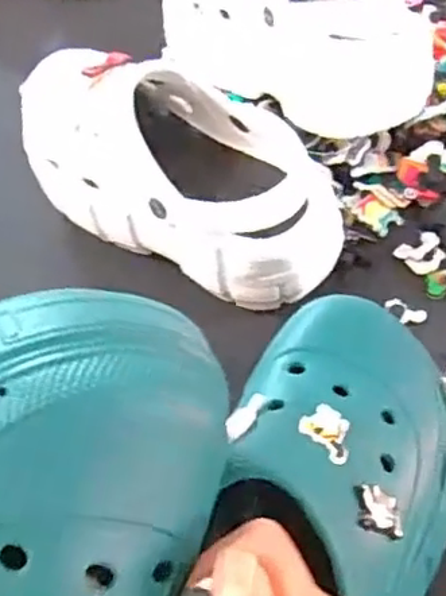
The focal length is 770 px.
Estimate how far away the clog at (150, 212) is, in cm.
49.6
